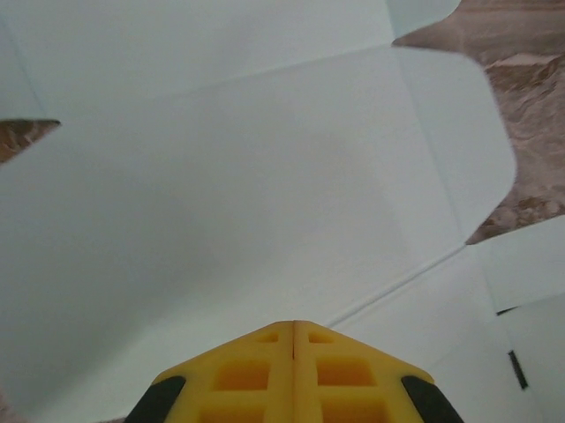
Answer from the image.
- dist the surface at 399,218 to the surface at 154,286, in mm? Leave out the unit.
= 104
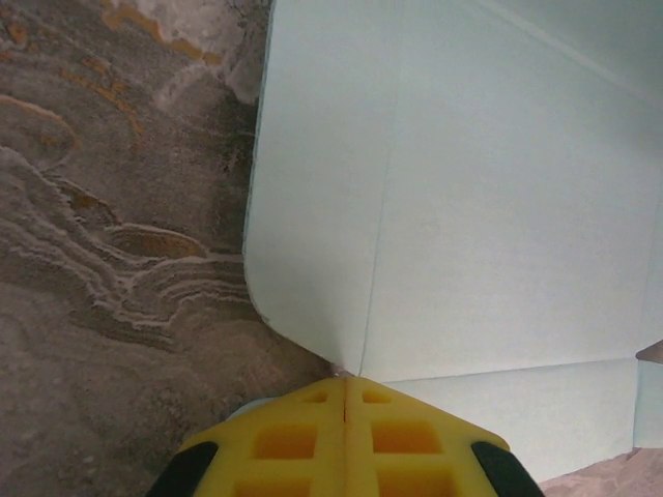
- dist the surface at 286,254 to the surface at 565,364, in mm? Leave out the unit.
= 114
